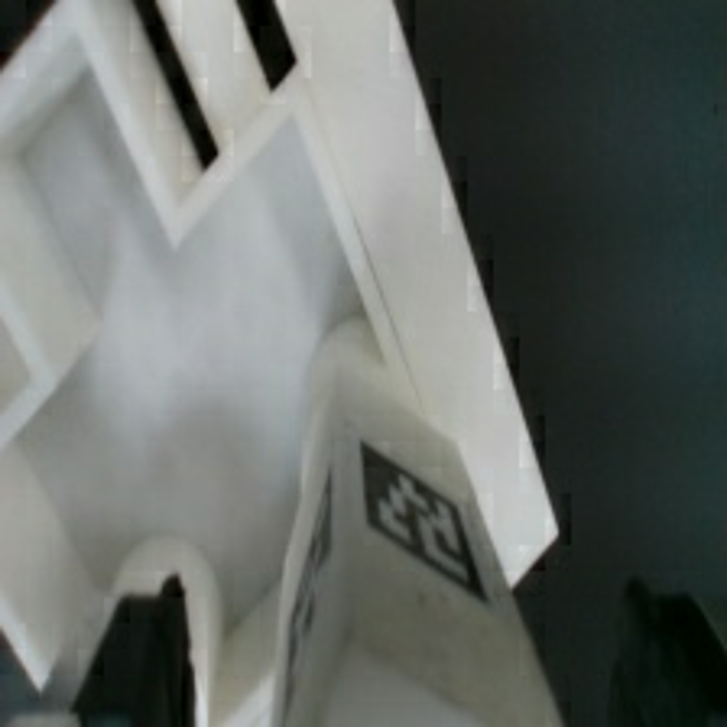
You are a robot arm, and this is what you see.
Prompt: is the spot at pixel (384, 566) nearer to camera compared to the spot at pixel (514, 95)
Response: yes

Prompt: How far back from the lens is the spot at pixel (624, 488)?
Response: ~16.9 cm

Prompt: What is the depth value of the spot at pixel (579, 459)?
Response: ~16.5 cm

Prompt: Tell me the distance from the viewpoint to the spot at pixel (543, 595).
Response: ~17.3 cm

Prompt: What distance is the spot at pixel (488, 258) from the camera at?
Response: ~15.1 cm

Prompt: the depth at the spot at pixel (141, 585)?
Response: ~14.4 cm

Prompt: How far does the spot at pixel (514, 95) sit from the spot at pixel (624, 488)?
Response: ~8.2 cm

